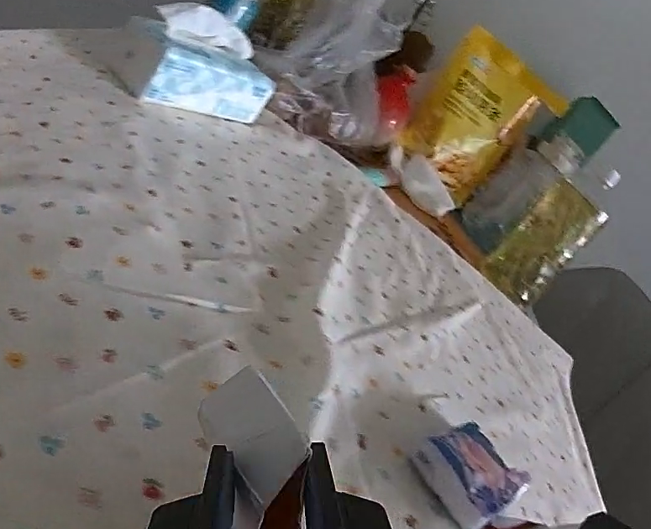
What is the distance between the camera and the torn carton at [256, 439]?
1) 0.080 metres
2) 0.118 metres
2
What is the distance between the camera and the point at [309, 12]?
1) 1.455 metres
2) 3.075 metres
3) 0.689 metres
3
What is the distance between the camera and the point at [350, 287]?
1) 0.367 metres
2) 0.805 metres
1
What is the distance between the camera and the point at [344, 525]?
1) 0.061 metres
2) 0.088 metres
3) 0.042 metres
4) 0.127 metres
2
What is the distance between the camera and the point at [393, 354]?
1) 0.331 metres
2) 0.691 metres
1
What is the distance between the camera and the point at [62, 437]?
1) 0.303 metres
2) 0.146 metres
2
